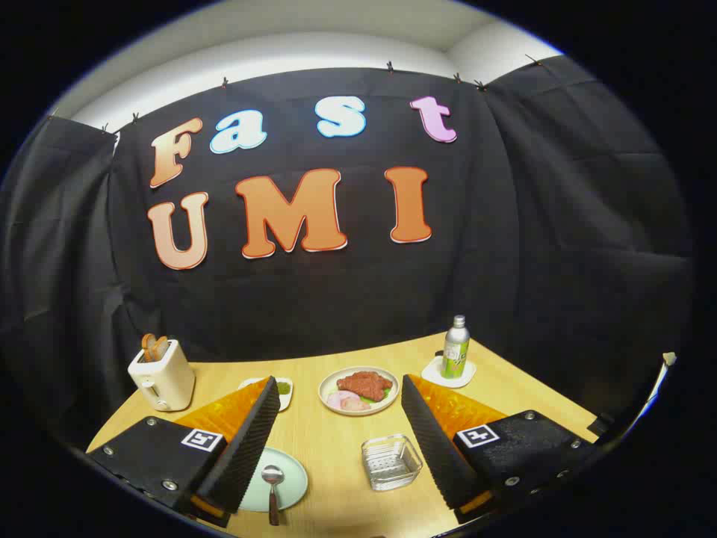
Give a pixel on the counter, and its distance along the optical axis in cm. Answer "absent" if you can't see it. (334, 440), 35.4 cm
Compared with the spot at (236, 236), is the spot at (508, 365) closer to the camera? yes
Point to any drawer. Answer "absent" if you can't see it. absent
